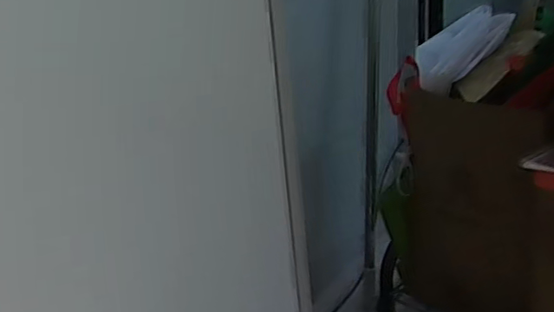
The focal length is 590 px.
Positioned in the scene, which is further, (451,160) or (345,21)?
(345,21)

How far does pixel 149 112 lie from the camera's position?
0.55 m

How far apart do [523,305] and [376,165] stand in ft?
1.53

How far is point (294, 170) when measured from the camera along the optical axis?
56.1cm

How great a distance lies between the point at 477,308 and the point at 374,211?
0.33 metres

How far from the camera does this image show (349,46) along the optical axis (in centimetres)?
128.3

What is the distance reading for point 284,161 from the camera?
0.55 m

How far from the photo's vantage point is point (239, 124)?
532 millimetres

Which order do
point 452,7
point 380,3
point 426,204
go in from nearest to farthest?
1. point 426,204
2. point 380,3
3. point 452,7

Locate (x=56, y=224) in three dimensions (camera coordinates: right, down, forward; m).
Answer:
(-0.209, 0.065, 0.563)

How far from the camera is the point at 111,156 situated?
56.3 centimetres

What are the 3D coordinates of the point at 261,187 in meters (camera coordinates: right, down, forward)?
(-0.015, 0.029, 0.554)

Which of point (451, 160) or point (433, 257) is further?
point (433, 257)

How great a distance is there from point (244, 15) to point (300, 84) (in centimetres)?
82.3

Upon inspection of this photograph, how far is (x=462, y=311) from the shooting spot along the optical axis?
1099mm

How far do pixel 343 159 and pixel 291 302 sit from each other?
0.76 metres

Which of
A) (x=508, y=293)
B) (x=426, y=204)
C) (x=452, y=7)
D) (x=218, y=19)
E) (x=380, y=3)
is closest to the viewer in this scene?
(x=218, y=19)

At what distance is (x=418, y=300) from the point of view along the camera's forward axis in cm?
117.4

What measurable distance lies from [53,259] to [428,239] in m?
0.73

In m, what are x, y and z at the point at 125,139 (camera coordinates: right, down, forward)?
(-0.143, -0.015, 0.559)

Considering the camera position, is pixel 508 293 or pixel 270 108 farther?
pixel 508 293

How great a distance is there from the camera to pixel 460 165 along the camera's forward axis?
93.6cm

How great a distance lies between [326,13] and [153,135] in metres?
0.80
